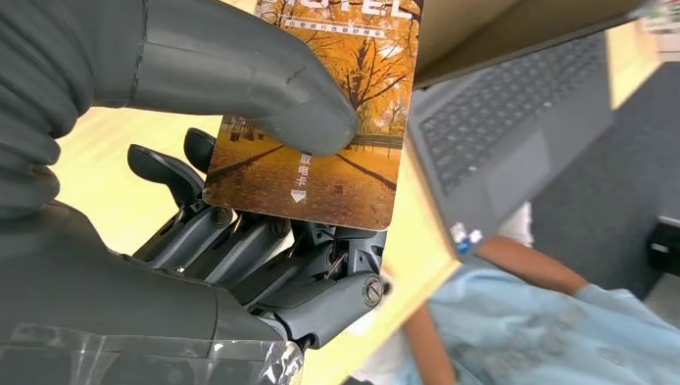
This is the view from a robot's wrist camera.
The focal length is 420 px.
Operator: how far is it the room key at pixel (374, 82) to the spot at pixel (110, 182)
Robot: The distance is about 0.259 meters.
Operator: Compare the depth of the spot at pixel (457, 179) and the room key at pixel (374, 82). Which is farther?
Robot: The spot at pixel (457, 179) is further away.
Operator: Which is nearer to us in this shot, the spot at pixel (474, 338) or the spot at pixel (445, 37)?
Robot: The spot at pixel (445, 37).
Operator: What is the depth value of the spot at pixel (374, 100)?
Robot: 0.129 meters, roughly.
